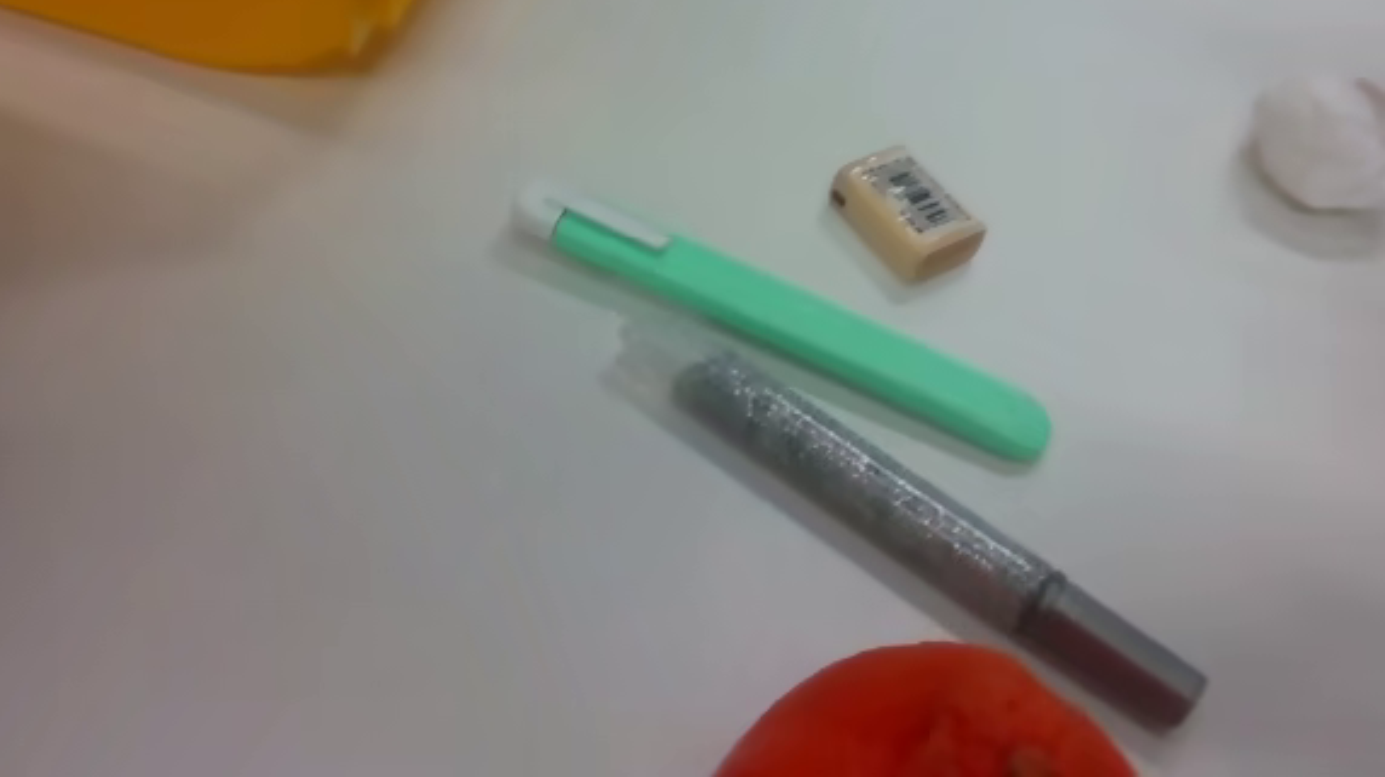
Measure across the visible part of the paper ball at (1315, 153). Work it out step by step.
True size: about 3.4 cm
Endpoints: (1315, 76), (1315, 209)
Apparent size = 209 - 76 = 133 px
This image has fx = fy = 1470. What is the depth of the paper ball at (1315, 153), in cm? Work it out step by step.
Distance from the camera = focal length * true size / apparent size = 1470 * 3.4 / 133 = 37.6 cm
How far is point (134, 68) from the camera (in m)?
0.369
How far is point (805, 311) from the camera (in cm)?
32.7
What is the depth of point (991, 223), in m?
0.369
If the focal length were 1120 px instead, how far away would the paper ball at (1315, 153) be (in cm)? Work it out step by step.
Distance from the camera = focal length * true size / apparent size = 1120 * 3.4 / 133 = 28.6 cm
